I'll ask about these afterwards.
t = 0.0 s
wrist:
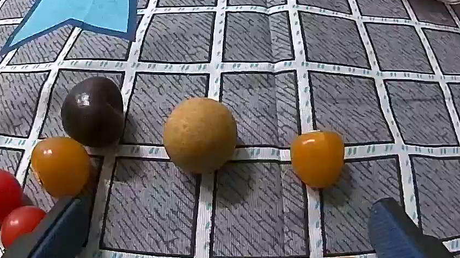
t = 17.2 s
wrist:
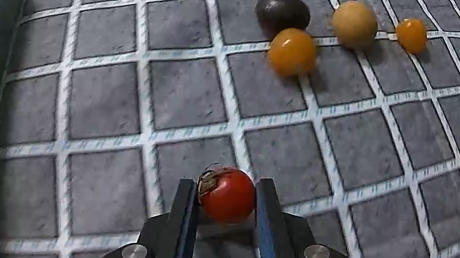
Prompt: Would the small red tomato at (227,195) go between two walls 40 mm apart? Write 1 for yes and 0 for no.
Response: 1

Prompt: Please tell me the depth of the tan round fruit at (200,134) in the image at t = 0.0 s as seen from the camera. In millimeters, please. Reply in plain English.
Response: 109 mm.

